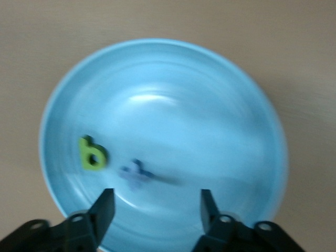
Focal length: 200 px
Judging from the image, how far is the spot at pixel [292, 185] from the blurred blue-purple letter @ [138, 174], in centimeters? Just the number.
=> 14.1
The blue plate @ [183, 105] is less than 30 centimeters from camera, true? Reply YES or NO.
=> YES
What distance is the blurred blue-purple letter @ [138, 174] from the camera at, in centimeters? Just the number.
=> 19.1
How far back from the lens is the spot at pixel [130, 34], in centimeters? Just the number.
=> 16.8
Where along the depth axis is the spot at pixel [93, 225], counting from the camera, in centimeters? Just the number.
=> 11.7
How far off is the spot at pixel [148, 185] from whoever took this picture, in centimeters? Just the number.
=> 19.3
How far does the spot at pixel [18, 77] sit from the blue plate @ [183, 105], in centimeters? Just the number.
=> 15.7
